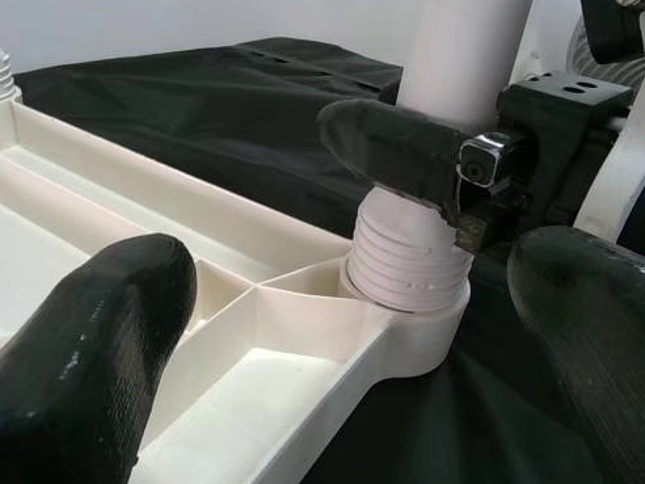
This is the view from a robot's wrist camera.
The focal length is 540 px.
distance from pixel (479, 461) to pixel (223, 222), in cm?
16.0
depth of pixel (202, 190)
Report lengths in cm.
27.9
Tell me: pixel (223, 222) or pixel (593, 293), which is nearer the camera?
pixel (593, 293)
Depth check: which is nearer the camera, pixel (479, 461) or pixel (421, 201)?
pixel (421, 201)
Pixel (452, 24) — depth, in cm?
15.9
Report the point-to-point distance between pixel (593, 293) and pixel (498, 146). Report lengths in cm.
7.0
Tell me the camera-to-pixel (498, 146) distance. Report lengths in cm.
14.0
